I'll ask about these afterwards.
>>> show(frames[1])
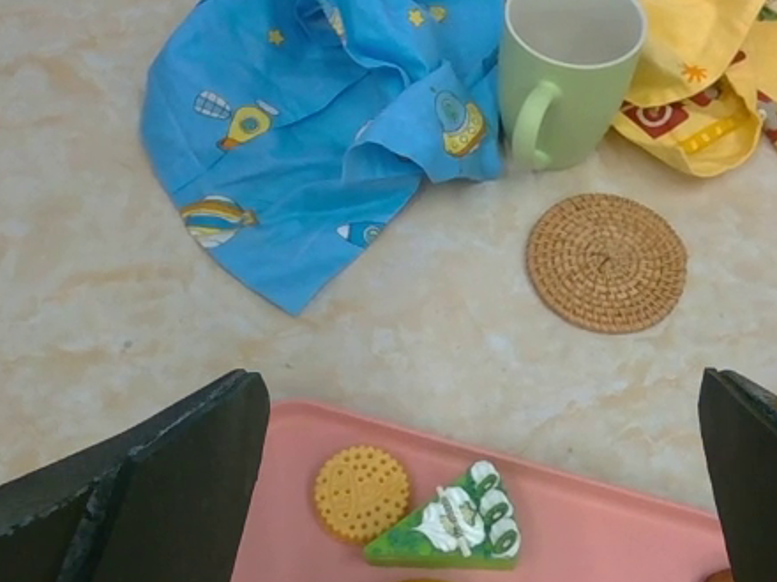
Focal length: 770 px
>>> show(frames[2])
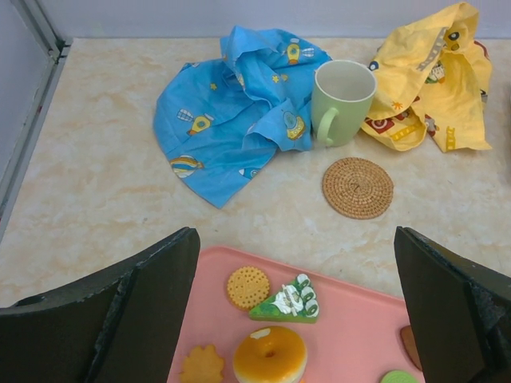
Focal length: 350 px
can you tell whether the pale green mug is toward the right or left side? Right.
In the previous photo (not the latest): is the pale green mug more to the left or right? Right.
